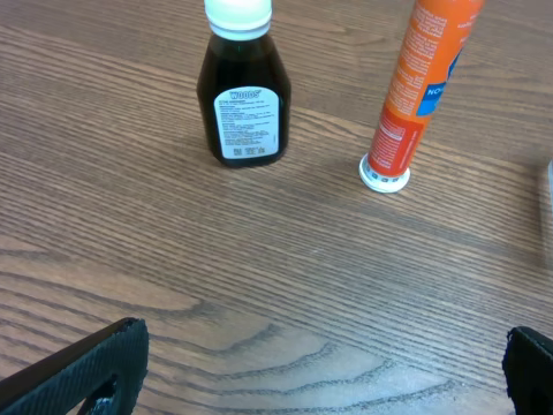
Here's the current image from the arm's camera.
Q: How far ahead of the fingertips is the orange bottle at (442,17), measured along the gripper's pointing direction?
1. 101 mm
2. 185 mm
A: 1.
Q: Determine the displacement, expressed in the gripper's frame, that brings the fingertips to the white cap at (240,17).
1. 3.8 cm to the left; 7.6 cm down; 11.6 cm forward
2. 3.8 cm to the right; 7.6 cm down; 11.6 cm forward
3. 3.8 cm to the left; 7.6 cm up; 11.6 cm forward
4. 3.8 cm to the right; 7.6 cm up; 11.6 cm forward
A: 3.
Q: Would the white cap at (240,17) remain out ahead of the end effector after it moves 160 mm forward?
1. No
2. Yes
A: 1.
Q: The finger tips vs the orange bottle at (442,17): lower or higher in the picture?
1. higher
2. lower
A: 2.
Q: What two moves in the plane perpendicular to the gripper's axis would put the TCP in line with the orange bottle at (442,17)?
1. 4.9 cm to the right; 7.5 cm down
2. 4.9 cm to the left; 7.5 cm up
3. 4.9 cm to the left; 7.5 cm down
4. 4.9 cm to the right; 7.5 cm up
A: 4.
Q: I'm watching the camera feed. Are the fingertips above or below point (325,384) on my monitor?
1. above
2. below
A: 1.
